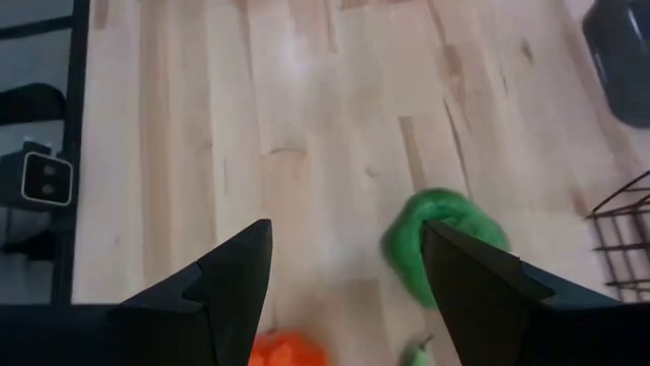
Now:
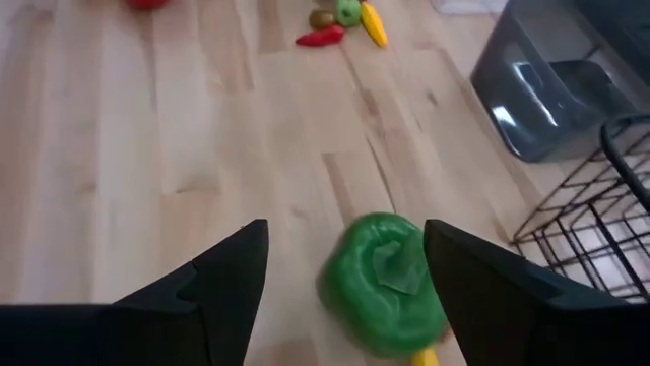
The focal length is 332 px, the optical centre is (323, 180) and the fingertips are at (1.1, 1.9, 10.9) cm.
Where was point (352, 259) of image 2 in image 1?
[409, 229]
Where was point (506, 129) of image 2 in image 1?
[613, 88]
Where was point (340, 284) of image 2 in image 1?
[396, 250]
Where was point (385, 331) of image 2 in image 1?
[427, 293]
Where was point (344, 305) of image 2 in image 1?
[399, 267]
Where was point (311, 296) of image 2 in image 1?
[377, 252]
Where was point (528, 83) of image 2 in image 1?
[641, 34]
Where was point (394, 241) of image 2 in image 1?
[451, 217]
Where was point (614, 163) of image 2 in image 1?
out of view
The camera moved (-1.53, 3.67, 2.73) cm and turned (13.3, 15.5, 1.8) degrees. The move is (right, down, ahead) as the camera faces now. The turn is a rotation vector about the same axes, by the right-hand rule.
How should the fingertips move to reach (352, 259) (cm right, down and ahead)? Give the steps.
In image 1: (409, 229)
Lens distortion: small
Corrected for the turn = (409, 229) rotated by (-13.3, -15.5, -1.8) degrees = (322, 308)
Shift in y = 308 - 259 = 49 px
Pixels from centre = 308 - 180 = 128 px
Depth = (focal length * move down - pixels from centre * move ahead) / shift = (332 * 3.67 - 128 * 2.73) / 49 = (1218.44 - 349.44) / 49 = 869 / 49 = 17.7 cm
Right of the camera = (x - centre x) * depth / focal length = (352 - 323) * 17.7 / 332 = 1.5 cm
Down from the camera = (y - centre y) * depth / focal length = (259 - 180) * 17.7 / 332 = 4.2 cm
From the fingertips = (right, down, depth) - fingertips = (1.5, 4.2, 17.7) - (1.1, 1.9, 10.9) = (0.4, 2.3, 6.8) cm
If I closed now, would that point be between the fingertips? no
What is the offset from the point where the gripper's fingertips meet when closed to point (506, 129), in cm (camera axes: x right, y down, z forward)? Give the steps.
In image 1: (613, 88)
Lens distortion: small
Corrected for the turn = (613, 88) rotated by (-13.3, -15.5, -1.8) degrees = (475, 170)
Shift in y = 170 - 129 = 41 px
Pixels from centre = 170 - 180 = -10 px
Depth = (focal length * move down - pixels from centre * move ahead) / shift = (332 * 3.67 - (-10) * 2.73) / 41 = (1218.44 - (-27.3)) / 41 = 1245.74 / 41 = 30.4 cm
Right of the camera ~ 16.9 cm
Down from the camera ~ -4.7 cm
From the fingertips = (right, down, depth) - fingertips = (16.9, -4.7, 30.4) - (1.1, 1.9, 10.9) = (15.8, -6.6, 19.5) cm
If I closed now, would that point be between the fingertips? no
